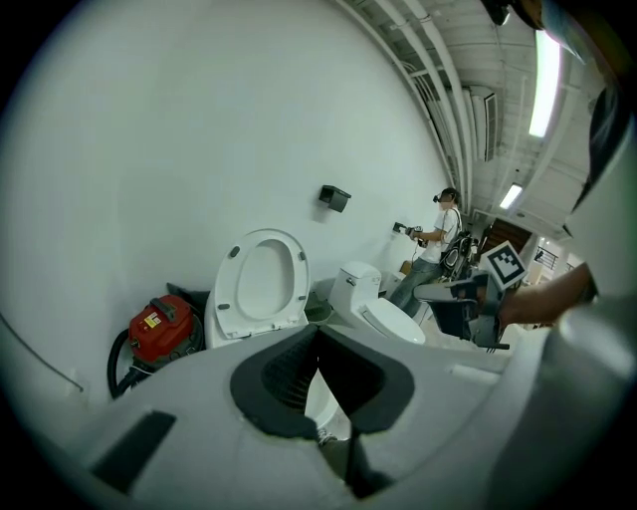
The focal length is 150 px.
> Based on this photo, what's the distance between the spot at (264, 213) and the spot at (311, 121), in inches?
From the spot at (264, 213) to the spot at (311, 121) it is 23.8 inches.
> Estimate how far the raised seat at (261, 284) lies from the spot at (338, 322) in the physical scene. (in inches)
The straight-line distance between the spot at (338, 322) and the raised seat at (261, 284) is 31.6 inches.
